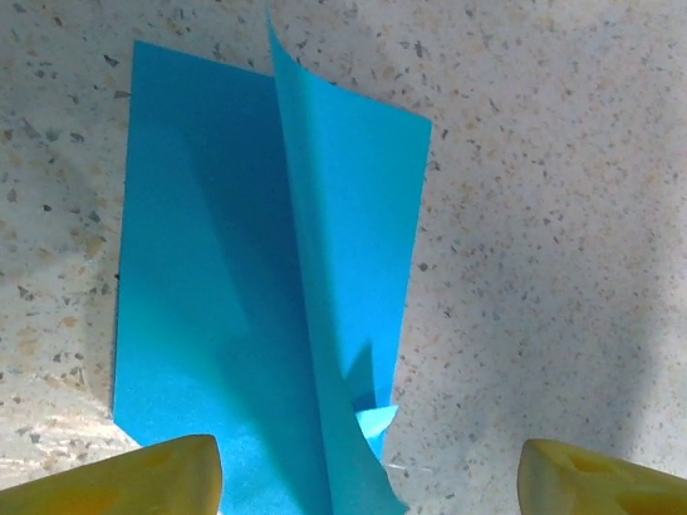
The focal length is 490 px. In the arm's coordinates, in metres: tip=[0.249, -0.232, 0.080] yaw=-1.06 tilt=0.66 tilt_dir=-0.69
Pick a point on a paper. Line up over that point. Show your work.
Paper: pixel (274, 187)
Spot straight below the gripper: (237, 352)
Gap right in the image ≈ 0.015 m
Gap up in the image ≈ 0.049 m
Image right, in the arm's axes = (cos(yaw), sin(yaw)) = (cos(-1.06), sin(-1.06)) = (0.489, -0.872)
Image up, in the arm's axes = (-sin(yaw), cos(yaw)) = (0.872, 0.489)
Move = gap right × image right + gap up × image up = 0.015 × (0.489, -0.872) + 0.049 × (0.872, 0.489) = (0.050, 0.011) m
New position = tip + move = (0.249, -0.232) + (0.050, 0.011) = (0.299, -0.221) m
Length of the move = √(0.050² + 0.011²) = 0.051 m
Lined up already (within 0.02 m)? 0.051 ≥ 0.02, so no
